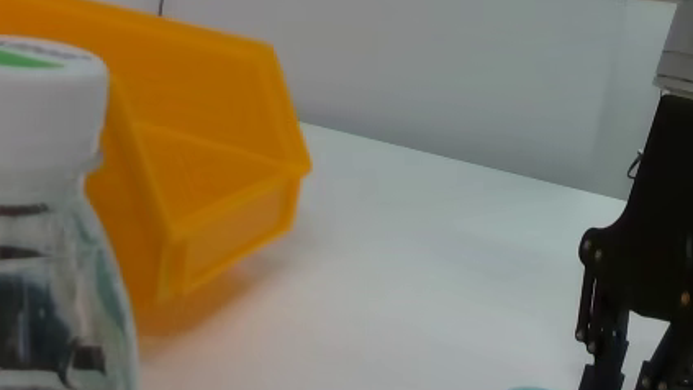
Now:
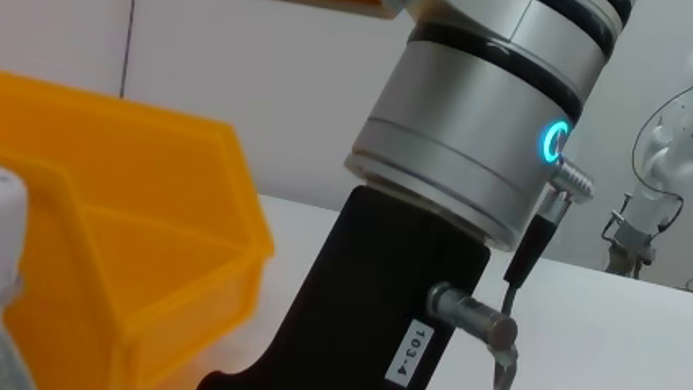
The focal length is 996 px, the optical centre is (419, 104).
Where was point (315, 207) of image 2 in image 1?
[347, 133]
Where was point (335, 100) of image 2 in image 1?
[368, 28]
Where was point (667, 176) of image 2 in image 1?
out of view
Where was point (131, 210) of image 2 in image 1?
[173, 125]
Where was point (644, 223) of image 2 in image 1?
hidden
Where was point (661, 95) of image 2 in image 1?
hidden
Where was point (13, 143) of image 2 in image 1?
hidden
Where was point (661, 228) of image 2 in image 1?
hidden
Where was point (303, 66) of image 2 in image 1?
out of view
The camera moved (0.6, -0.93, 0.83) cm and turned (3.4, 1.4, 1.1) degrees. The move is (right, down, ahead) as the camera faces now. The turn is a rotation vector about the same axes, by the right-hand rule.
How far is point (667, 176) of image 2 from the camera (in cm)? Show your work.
In image 1: out of view, so can't triangulate
Estimated depth ≈ 193.7 cm
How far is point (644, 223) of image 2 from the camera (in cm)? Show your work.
In image 1: hidden, so can't triangulate
Estimated depth ≈ 199.3 cm
